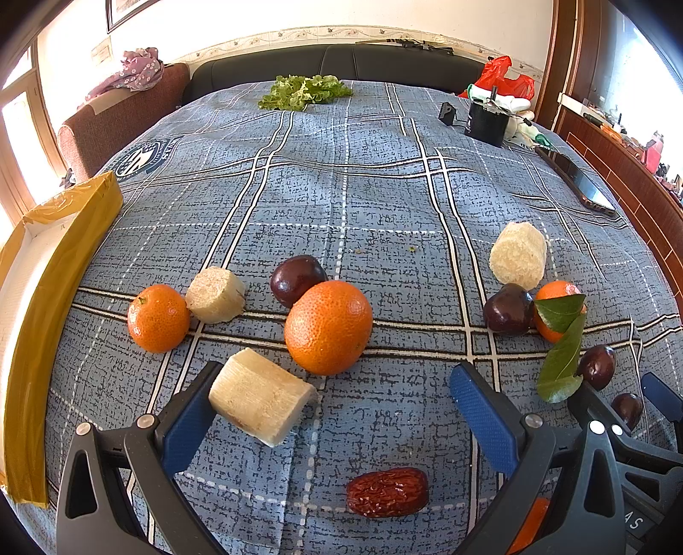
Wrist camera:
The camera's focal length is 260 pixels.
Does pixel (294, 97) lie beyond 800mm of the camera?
no

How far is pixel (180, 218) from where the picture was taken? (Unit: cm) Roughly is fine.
18

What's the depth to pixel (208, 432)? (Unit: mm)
92

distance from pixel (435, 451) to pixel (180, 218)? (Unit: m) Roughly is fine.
0.22

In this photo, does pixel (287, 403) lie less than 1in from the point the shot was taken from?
no

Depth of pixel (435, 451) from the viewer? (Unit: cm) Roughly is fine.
9

